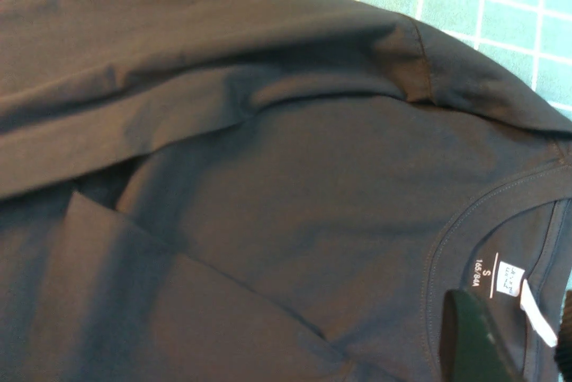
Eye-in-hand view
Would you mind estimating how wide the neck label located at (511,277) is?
1.7 centimetres.
